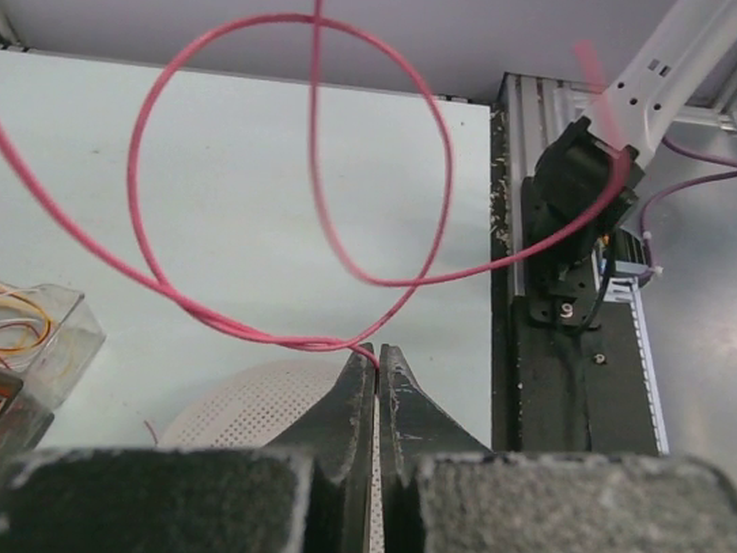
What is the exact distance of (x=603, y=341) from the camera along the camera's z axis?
49.9 centimetres

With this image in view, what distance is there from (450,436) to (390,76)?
76.2 cm

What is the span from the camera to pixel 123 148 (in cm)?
63.9

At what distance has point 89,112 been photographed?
0.676 metres

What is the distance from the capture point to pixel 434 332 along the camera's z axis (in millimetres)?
506

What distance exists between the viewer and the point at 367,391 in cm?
10.7

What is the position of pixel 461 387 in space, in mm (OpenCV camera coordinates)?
(84, 100, 473)

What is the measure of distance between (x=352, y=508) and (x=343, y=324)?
0.459 metres

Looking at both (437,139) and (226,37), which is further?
(226,37)

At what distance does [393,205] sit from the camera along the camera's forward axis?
1.973 feet

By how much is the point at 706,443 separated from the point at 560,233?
22.4 cm

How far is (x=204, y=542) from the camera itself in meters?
0.031

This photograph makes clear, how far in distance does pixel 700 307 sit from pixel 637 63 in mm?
262

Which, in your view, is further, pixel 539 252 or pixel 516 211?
pixel 516 211

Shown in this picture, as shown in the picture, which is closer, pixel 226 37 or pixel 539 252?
pixel 539 252

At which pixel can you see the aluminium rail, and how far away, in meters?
(516, 141), 0.671 meters

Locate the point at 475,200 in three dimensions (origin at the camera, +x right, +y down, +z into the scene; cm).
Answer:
(12.3, -8.7, 61.2)

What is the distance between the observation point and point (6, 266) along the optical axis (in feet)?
1.747
